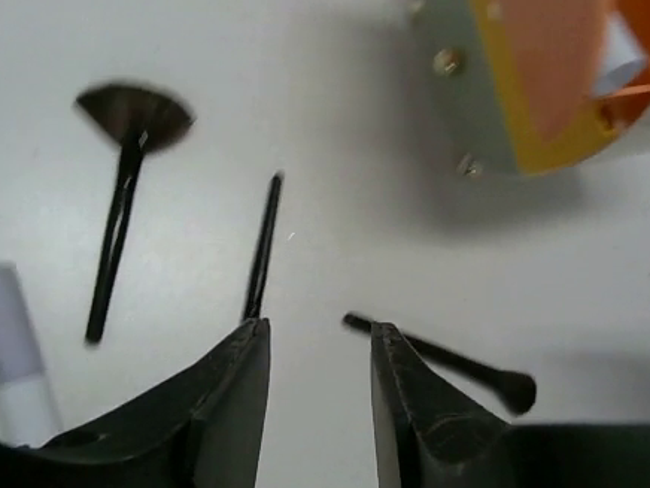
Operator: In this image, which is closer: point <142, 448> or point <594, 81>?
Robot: Going with point <142, 448>.
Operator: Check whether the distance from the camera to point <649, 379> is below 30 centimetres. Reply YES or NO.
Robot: NO
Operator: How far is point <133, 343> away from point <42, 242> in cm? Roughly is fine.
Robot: Best guess: 9 centimetres.
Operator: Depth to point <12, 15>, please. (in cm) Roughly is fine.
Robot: Estimated at 42 centimetres.
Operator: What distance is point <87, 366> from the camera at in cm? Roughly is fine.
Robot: I'd estimate 39 centimetres.
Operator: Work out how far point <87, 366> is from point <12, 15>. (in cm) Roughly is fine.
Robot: Best guess: 25 centimetres.
